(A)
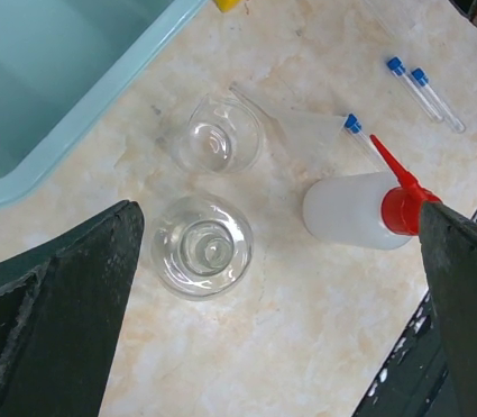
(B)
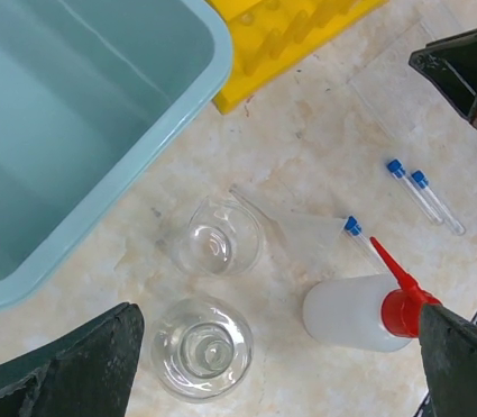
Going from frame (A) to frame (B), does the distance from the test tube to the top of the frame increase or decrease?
increase

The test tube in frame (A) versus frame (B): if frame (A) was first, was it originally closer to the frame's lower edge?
no

